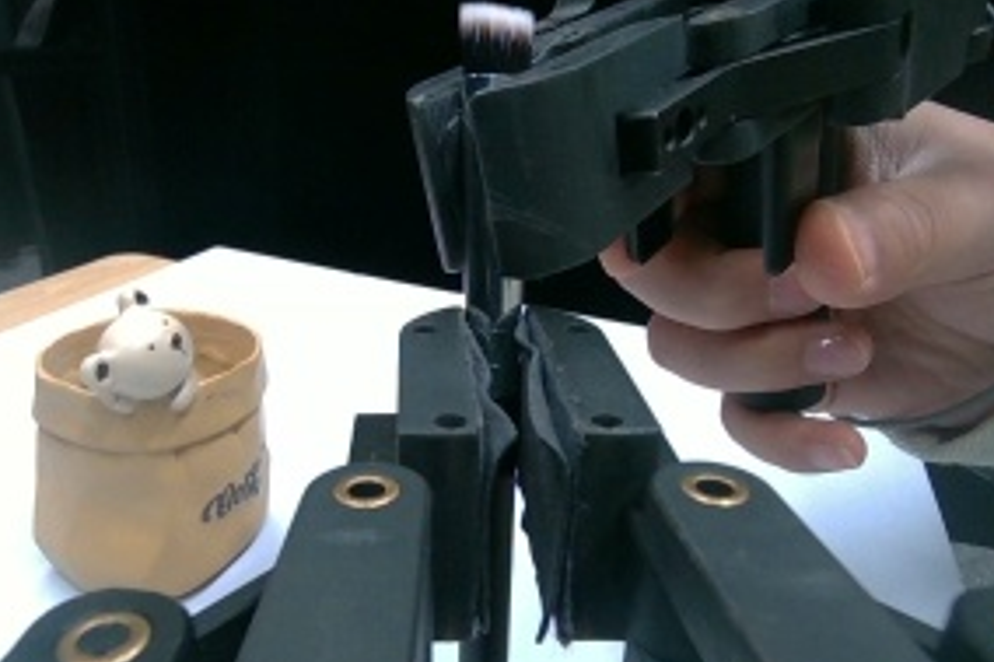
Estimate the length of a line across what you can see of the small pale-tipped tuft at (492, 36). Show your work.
Actual span ~ 1.0 cm
Edges: (460, 36), (533, 36)
Span in the image = 533 - 460 = 73 px
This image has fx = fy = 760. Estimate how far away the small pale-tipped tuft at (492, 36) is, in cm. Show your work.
Depth = focal length * actual span / span in the image = 760 * 1.0 / 73 = 10.4 cm
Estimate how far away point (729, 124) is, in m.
0.12
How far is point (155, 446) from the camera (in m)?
0.23
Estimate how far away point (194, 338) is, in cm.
29.0
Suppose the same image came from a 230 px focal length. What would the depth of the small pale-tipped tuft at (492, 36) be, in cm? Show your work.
Depth = focal length * actual span / span in the image = 230 * 1.0 / 73 = 3.2 cm
